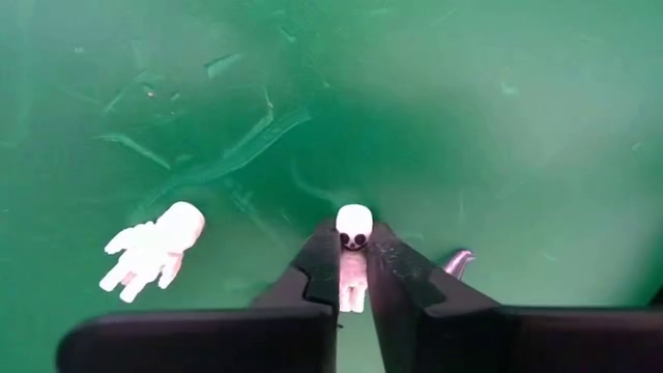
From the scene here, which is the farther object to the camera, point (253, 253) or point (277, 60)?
point (253, 253)

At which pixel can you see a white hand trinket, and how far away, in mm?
[153, 254], 96 mm

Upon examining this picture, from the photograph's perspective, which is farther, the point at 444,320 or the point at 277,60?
the point at 277,60

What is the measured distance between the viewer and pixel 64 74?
7.9cm

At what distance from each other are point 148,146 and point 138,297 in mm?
52

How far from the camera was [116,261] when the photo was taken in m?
0.101

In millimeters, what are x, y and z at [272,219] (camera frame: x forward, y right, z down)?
(101, -17, 10)

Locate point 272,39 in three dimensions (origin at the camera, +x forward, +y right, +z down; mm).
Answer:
(81, -14, -35)

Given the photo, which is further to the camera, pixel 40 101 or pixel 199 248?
pixel 199 248

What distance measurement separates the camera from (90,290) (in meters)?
0.104

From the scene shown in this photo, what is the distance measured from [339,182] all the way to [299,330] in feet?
0.218

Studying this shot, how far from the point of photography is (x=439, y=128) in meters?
0.095

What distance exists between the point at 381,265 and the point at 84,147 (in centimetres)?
8.1

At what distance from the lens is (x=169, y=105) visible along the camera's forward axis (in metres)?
0.084

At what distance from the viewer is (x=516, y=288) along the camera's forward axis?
0.124 metres

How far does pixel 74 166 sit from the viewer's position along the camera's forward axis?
0.088 metres

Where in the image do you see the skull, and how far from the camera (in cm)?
(354, 222), 10.0 cm

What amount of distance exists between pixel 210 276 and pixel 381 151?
0.066 meters

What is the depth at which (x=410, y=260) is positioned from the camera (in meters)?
0.078
